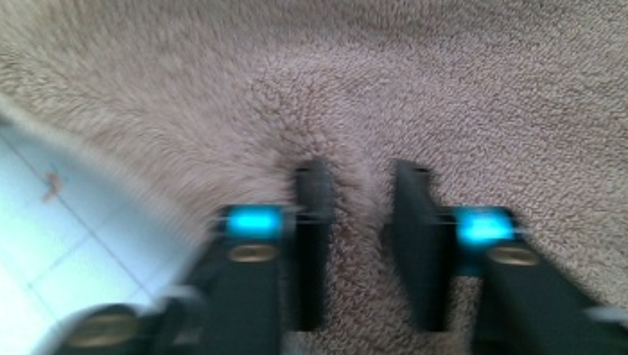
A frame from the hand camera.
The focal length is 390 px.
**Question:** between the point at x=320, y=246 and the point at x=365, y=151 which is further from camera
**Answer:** point at x=365, y=151

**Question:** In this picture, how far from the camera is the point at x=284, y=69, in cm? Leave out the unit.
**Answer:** 12.1

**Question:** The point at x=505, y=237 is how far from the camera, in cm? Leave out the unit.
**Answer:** 7.4

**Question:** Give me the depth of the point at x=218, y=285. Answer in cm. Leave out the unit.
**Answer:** 6.2

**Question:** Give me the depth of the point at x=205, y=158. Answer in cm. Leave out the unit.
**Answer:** 9.9

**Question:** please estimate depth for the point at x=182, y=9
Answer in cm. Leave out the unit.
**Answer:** 12.1

